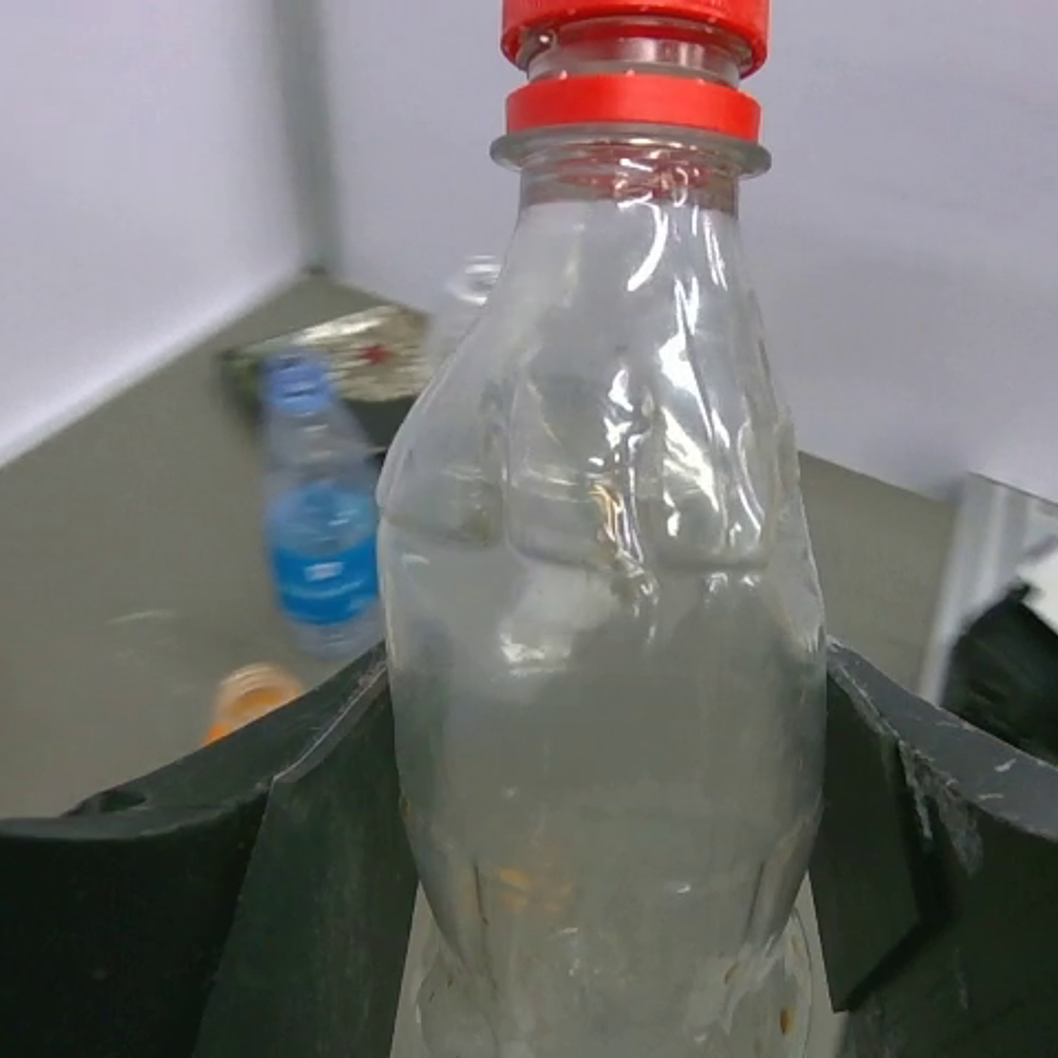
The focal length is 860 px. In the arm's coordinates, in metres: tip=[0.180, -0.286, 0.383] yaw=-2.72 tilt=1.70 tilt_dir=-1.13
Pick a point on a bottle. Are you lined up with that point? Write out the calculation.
Bottle: pixel (605, 605)
Going straight down, the gripper lands at: (614, 641)
Gap right in the image ≈ -0.006 m
Gap up in the image ≈ -0.038 m, ignoring height (the point only appears above the landing spot because of the viewpoint)
Image right, in the arm's axes = (cos(yaw), sin(yaw)) = (cos(-2.72), sin(-2.72)) = (-0.912, -0.409)
Image up, in the arm's axes = (-sin(yaw), cos(yaw)) = (0.409, -0.912)
Move = gap right × image right + gap up × image up = -0.006 × (-0.912, -0.409) + (-0.038) × (0.409, -0.912) = (-0.010, 0.037) m
Goal = tip + move = (0.180, -0.286) + (-0.010, 0.037) = (0.170, -0.249) m
Length of the move = √((-0.010)² + 0.037²) = 0.038 m
Lined up (within 0.02 m)? 0.038 ≥ 0.02, so no
